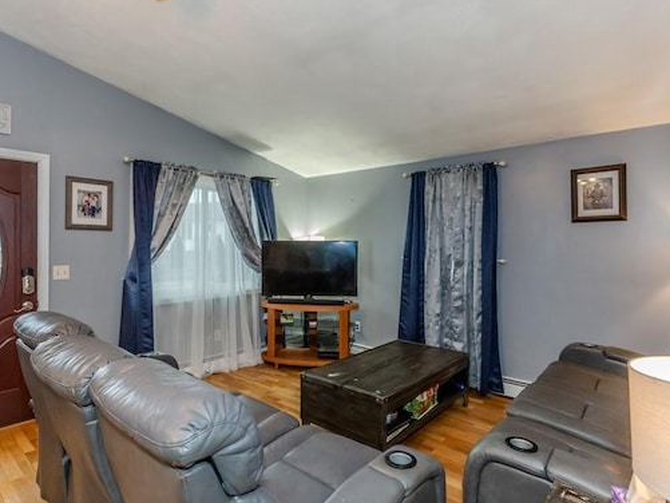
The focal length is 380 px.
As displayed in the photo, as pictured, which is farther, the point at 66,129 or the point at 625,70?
the point at 66,129

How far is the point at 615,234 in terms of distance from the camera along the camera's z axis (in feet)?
9.98

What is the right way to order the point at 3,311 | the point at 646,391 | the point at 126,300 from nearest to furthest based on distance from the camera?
the point at 646,391, the point at 3,311, the point at 126,300

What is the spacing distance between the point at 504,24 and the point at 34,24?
9.90 feet

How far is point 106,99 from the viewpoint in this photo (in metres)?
3.15

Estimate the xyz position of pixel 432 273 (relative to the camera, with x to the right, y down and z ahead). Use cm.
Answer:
(97, 22, 387)

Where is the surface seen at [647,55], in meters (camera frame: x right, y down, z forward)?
(1.72, -1.08, 2.15)

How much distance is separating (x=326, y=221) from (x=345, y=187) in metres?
0.50

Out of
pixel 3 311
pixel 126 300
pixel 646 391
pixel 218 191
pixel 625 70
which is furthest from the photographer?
pixel 218 191

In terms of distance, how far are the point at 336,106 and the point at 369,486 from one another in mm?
2694

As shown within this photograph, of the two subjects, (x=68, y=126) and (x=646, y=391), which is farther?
(x=68, y=126)

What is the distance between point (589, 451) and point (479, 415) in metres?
1.56

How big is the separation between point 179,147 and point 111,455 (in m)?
3.18

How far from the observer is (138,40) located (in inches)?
99.9

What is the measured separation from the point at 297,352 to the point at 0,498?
2.69 meters

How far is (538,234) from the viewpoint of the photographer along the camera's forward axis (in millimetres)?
3395

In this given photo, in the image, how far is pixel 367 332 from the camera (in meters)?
4.53

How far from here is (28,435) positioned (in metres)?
2.63

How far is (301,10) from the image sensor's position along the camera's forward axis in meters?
2.08

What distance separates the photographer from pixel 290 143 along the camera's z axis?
3.97 m

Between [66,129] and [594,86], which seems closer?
[594,86]

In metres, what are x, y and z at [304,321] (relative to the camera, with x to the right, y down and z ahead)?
(-0.37, 0.83, 4.51)

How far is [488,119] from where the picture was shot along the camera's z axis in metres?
3.05
